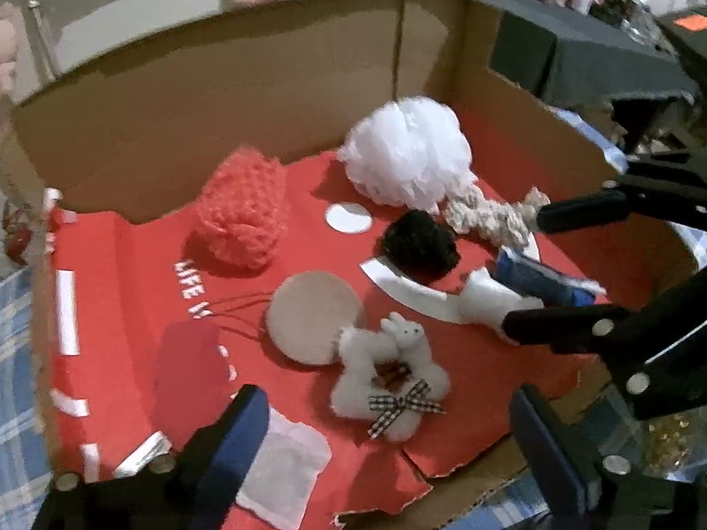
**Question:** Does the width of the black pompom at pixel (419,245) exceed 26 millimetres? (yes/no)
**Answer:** yes

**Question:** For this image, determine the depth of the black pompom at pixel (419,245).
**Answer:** 219 millimetres, roughly.

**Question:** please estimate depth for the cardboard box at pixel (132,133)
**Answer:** That's 185 millimetres.

